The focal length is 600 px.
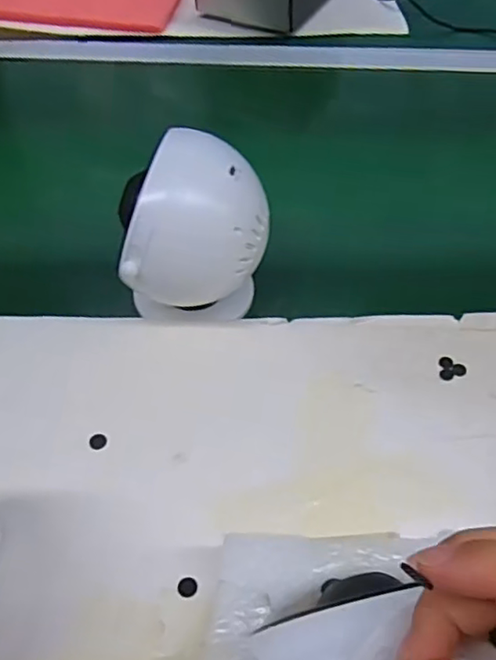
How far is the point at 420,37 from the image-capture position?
722mm

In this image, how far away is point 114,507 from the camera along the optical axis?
13.59 inches

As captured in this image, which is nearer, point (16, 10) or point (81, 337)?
point (81, 337)

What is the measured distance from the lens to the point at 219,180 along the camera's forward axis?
0.358 m

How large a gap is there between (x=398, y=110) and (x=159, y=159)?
0.870 meters

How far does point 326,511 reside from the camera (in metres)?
0.337

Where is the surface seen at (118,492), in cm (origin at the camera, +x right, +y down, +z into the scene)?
(-7.6, 9.6, 35.2)

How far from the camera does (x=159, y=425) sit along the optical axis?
373mm

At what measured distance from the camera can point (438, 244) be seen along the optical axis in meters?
1.179

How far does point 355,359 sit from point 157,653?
21.6 cm

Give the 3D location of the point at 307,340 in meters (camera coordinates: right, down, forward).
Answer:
(0.041, 0.008, 0.407)

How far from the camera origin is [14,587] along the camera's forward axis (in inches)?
12.33

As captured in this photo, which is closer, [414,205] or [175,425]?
[175,425]

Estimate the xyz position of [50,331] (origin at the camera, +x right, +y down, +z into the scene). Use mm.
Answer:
(-130, 2, 409)

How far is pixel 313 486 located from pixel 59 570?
147 mm

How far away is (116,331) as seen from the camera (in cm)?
40.1

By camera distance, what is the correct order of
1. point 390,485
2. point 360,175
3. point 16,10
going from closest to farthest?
point 390,485
point 16,10
point 360,175

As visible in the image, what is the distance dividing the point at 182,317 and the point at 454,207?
885mm

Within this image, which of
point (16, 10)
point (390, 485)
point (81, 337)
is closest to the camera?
point (390, 485)

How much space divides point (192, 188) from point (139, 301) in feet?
0.377

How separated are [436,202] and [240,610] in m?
1.045

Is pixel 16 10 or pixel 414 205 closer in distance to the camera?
pixel 16 10

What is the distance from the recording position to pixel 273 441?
1.195 feet
